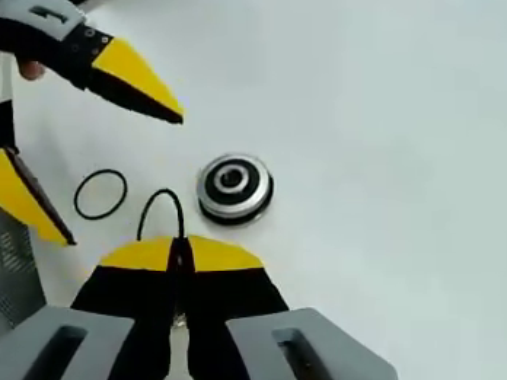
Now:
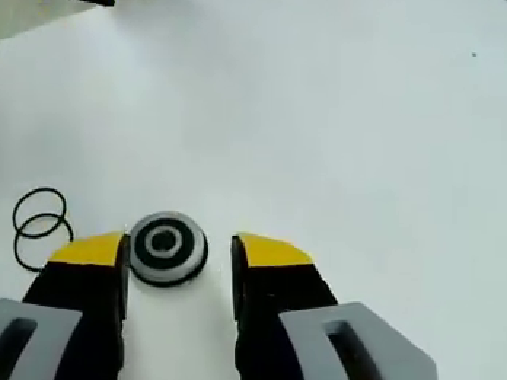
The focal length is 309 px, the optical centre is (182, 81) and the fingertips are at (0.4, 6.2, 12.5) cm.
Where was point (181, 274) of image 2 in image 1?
[251, 207]
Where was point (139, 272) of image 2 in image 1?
[210, 212]
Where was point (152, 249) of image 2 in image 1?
[221, 187]
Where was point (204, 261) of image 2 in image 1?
[271, 194]
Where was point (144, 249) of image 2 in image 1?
[214, 188]
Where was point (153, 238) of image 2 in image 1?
[222, 176]
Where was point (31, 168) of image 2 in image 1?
[82, 157]
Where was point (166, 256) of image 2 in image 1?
[235, 192]
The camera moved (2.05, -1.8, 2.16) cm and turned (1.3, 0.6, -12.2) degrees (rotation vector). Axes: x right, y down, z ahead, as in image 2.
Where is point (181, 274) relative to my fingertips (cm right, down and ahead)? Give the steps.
Same point in image 1: (251, 207)
Lens distortion: too large to triangulate
Estimated depth ≈ 12.9 cm
Right of the camera ≈ -0.1 cm
Down from the camera ≈ 9.4 cm
From the fingertips = (right, down, depth) − fingertips = (-0.1, 9.4, 12.9) − (0.4, 6.2, 12.5) = (-0.5, 3.2, 0.4) cm
Between the fingers? no
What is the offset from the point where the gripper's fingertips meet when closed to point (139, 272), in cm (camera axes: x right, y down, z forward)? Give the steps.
Same point in image 1: (210, 212)
Lens distortion: too large to triangulate
Estimated depth ≈ 13.4 cm
Right of the camera ≈ -2.2 cm
Down from the camera ≈ 9.7 cm
From the fingertips = (right, down, depth) − fingertips = (-2.2, 9.7, 13.4) − (0.4, 6.2, 12.5) = (-2.6, 3.5, 0.9) cm
Between the fingers? no
